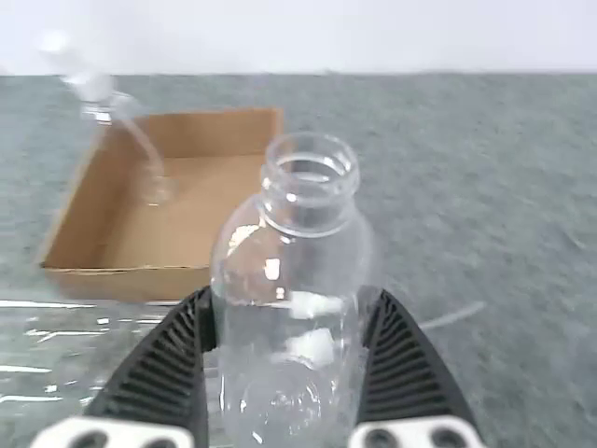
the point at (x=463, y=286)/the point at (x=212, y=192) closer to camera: The point at (x=463, y=286)
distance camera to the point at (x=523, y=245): 32.3 centimeters
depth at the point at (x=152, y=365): 9.4 centimeters
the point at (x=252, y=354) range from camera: 12.2 centimeters
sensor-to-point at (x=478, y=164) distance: 37.9 centimeters
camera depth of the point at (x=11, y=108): 48.9 centimeters
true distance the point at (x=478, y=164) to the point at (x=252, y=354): 32.1 centimeters
